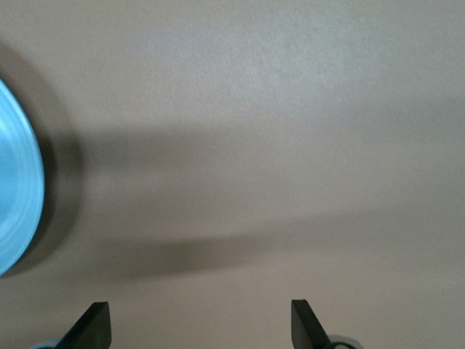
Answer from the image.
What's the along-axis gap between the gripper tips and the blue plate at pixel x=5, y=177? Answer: roughly 68 millimeters
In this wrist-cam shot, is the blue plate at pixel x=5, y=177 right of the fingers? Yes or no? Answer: no
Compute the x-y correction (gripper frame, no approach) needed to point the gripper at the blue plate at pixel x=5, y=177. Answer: left by 146 millimeters, then up by 64 millimeters
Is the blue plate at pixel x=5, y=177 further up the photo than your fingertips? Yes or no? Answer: yes
